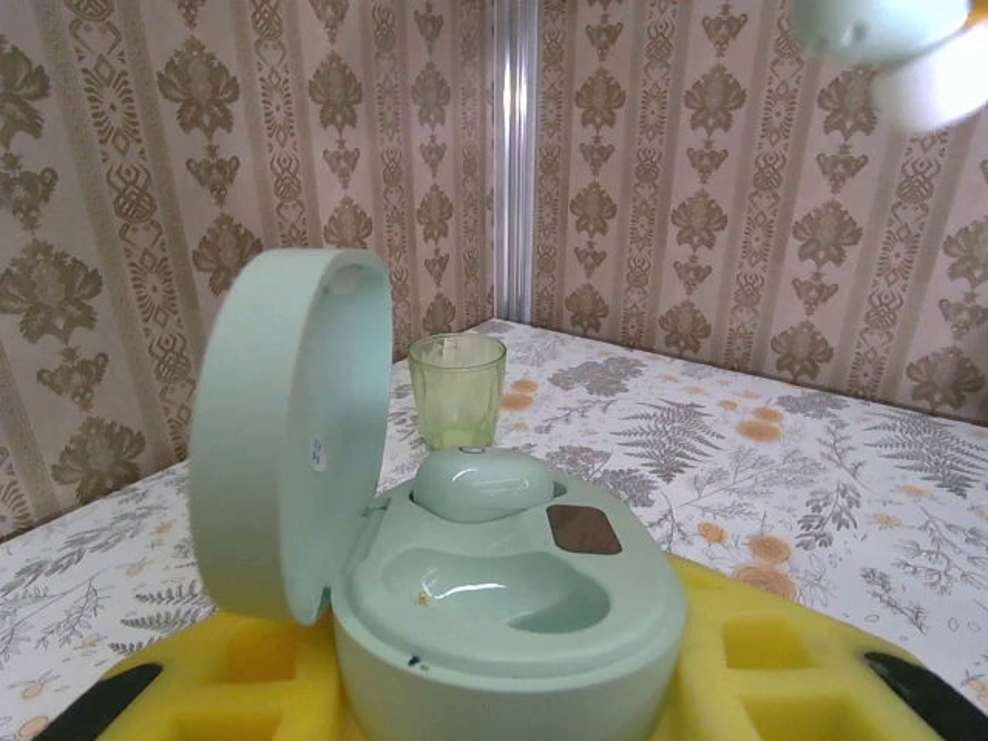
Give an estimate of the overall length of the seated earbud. 2.0 cm
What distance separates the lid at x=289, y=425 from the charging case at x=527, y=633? 2.8 cm
